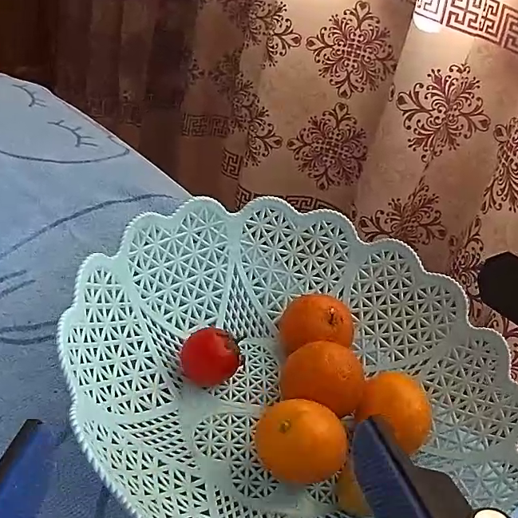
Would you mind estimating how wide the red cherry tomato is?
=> 28 millimetres
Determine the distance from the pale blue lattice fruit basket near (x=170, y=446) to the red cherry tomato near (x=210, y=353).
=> 48 millimetres
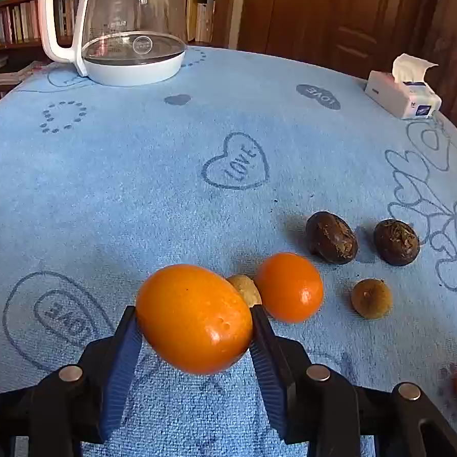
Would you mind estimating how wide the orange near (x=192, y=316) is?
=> 35 millimetres
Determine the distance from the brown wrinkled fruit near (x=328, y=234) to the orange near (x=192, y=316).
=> 128 millimetres
